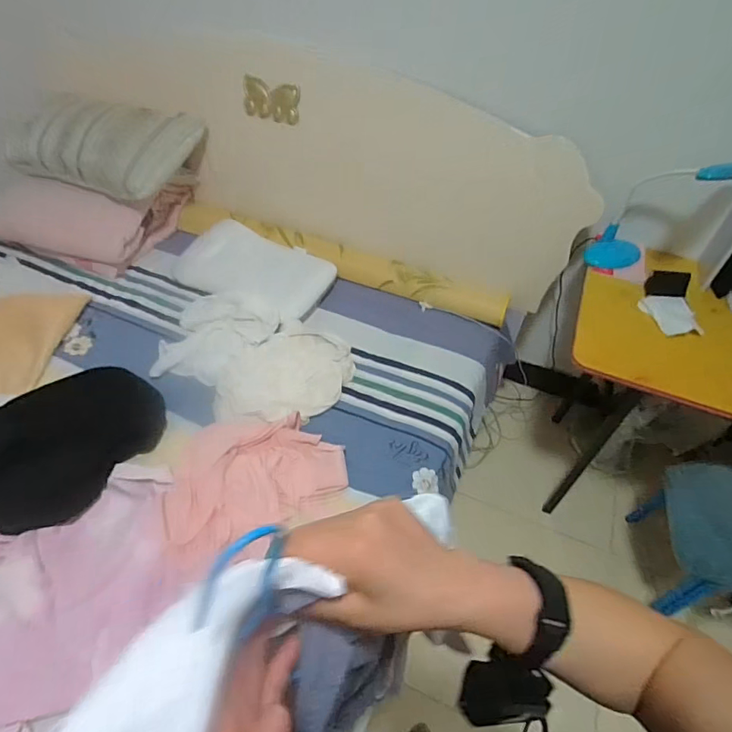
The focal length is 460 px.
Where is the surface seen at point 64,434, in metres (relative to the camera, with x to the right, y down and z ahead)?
(-0.718, 0.164, 1.127)

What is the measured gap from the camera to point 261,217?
5.681 feet

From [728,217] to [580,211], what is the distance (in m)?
0.382

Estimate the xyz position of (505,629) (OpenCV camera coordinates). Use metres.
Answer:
(0.089, 0.168, 0.293)

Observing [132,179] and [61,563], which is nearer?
[61,563]

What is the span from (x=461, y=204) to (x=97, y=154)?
3.856 ft

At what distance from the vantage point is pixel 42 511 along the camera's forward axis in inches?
40.60

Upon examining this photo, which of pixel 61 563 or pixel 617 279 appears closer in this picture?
pixel 61 563

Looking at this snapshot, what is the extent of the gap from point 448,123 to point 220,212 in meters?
0.864

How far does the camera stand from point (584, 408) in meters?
1.703

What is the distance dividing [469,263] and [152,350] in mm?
1010

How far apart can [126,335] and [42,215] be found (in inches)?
26.97

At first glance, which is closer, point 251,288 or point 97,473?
point 97,473

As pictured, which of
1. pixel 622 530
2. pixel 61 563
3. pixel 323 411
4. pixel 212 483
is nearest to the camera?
pixel 61 563

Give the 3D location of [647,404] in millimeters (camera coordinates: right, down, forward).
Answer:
(856, 116, 1387)

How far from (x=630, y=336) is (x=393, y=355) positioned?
672 millimetres

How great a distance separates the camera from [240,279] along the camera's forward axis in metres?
1.584

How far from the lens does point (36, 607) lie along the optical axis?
840 millimetres

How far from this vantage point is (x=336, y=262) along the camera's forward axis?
1.579 meters

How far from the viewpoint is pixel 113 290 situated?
4.921 feet

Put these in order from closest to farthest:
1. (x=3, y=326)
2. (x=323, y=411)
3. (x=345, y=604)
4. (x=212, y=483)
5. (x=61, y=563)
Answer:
(x=345, y=604) → (x=61, y=563) → (x=212, y=483) → (x=323, y=411) → (x=3, y=326)

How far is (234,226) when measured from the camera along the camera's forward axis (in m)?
1.638

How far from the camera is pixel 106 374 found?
1247mm
